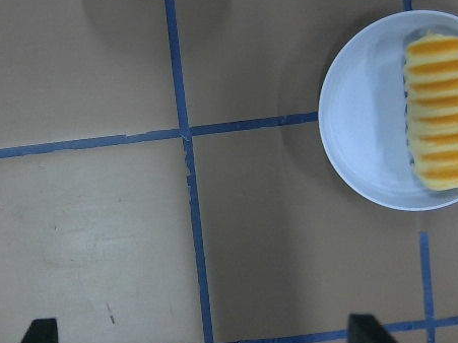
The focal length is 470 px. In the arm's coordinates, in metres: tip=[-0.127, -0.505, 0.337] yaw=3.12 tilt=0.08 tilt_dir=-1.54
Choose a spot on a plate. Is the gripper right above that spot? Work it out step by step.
Plate: at (362, 104)
Spot straight below the gripper: (179, 200)
Gap right in the picture: about 0.192 m
Gap up in the picture: about 0.099 m
Picture right, in the arm's axes = (cos(yaw), sin(yaw)) = (cos(3.12), sin(3.12)) = (-1.000, 0.022)
Picture up, in the arm's axes = (-sin(yaw), cos(yaw)) = (-0.022, -1.000)
Move = gap right * picture right + gap up * picture up = 0.192 * (-1.000, 0.022) + 0.099 * (-0.022, -1.000) = (-0.194, -0.095) m
New position = tip + move = (-0.127, -0.505) + (-0.194, -0.095) = (-0.321, -0.600) m
Distance to move = sqrt((-0.194)^2 + (-0.095)^2) = 0.216 m
Lined up (within 0.02 m)? 0.216 >= 0.02, so no
